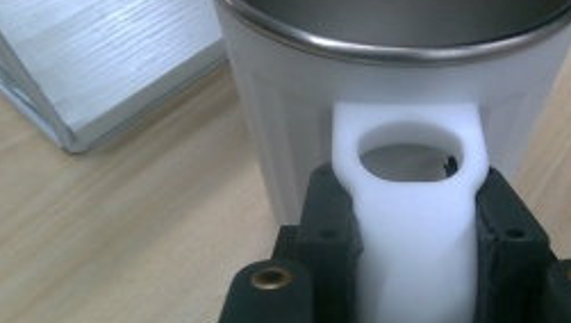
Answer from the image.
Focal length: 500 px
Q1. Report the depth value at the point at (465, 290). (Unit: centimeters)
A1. 7.6 centimeters

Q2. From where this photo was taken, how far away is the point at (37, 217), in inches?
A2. 7.8 inches

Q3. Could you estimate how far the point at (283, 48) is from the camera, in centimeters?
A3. 9.5 centimeters

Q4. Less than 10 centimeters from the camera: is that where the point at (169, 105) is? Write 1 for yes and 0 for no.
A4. 0

